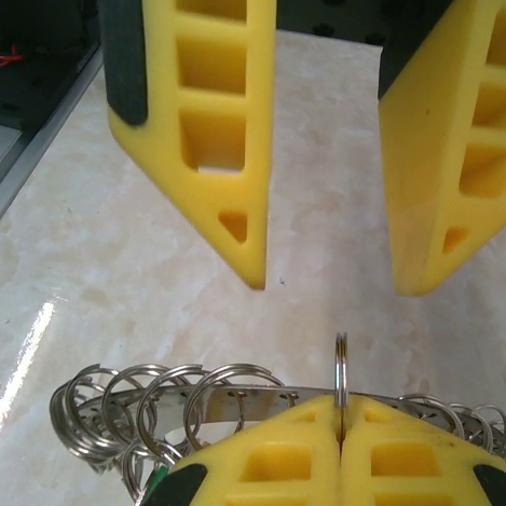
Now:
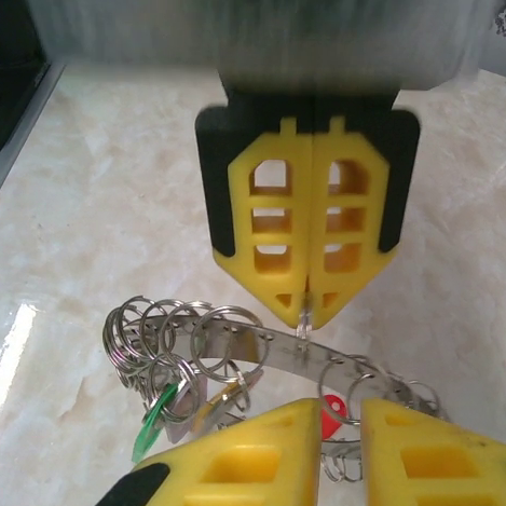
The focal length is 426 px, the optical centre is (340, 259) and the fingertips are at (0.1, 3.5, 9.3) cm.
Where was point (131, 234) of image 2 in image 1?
[162, 225]
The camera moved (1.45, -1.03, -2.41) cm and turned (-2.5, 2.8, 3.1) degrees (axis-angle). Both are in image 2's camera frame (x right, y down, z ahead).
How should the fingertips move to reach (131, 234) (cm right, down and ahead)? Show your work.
Same point in image 1: (162, 225)
Lens distortion: small
Corrected for the turn = (162, 225) rotated by (2.5, -2.8, -3.1) degrees = (134, 216)
Disparity in y = 216 - 234 = -18 px
Pixels from centre = 216 - 259 = -43 px
Depth = (focal length × move down - pixels from centre × move ahead) / disparity = (426 × (-1.03) - (-43) × (-2.41)) / (-18) = (-438.78 - 103.63) / (-18) = -542.41 / (-18) = 30.1 cm
Right of the camera ≈ -15.0 cm
Down from the camera ≈ -1.8 cm
From the fingertips = (right, down, depth) - fingertips = (-15.0, -1.8, 30.1) - (0.1, 3.5, 9.3) = (-15.1, -5.3, 20.8) cm
If I closed now, would that point be between the fingertips? no
